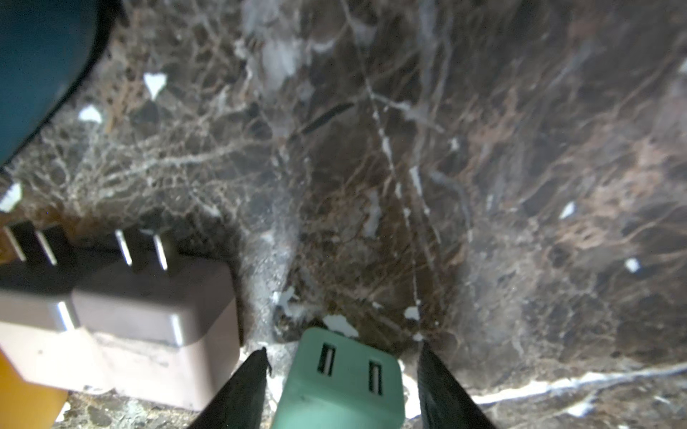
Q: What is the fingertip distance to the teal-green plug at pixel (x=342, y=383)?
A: 0.7 in
